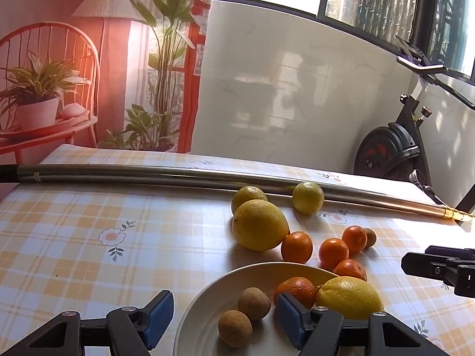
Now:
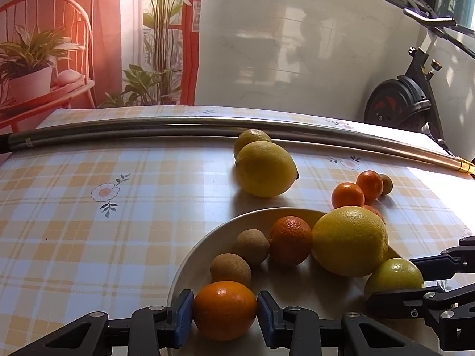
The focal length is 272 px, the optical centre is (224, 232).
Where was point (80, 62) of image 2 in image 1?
[86, 97]
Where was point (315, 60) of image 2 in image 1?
[309, 107]
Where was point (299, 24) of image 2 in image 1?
[296, 70]
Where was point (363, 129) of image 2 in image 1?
[352, 182]
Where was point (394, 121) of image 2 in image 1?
[383, 168]
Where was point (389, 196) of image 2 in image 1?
[373, 248]
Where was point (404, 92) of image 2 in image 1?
[394, 140]
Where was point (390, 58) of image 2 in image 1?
[382, 104]
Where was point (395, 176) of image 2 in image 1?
[380, 228]
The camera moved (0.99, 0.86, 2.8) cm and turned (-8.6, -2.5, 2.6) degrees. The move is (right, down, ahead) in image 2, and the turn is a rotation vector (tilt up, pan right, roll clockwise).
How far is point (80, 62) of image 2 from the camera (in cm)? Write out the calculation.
Same point in image 1: (86, 97)
Lens distortion: too large to triangulate
Depth ≈ 63.5 cm
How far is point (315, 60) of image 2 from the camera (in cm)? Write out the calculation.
Same point in image 1: (309, 107)
Lens distortion: too large to triangulate
Depth ≈ 119.3 cm
